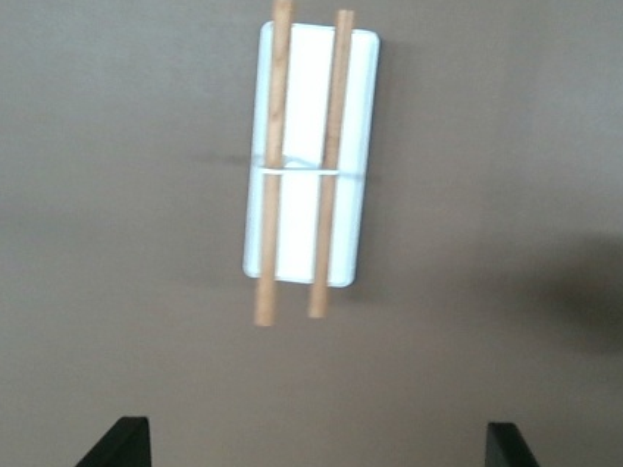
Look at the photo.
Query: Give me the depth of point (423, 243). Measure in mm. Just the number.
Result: 550
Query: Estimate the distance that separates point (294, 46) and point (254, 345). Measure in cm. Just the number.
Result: 29.6
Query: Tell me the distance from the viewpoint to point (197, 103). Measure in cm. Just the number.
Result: 54.5
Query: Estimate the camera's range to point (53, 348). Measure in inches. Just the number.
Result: 24.0
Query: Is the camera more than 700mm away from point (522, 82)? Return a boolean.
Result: False
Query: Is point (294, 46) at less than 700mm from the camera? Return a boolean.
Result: True
